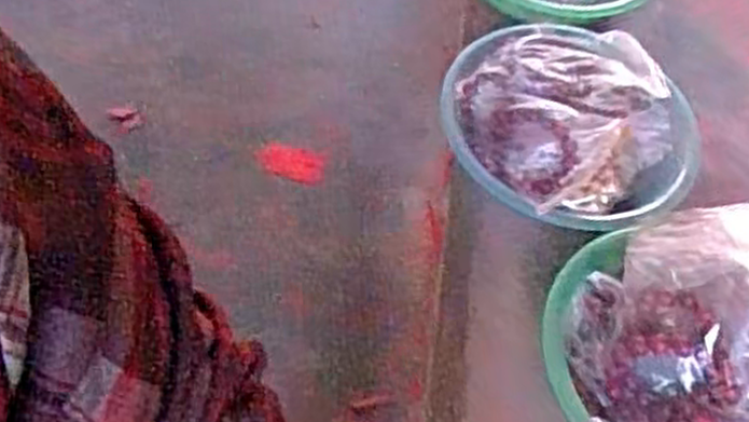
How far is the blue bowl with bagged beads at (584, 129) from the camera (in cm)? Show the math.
Opposite edges: (443, 130), (699, 130)
Real size ≈ 24.4 cm
Apparent size = 699 - 443 = 256 px
Focal length ≈ 830 px
Depth = focal length × real size / apparent size = 830 × 24.4 / 256 = 79.1 cm
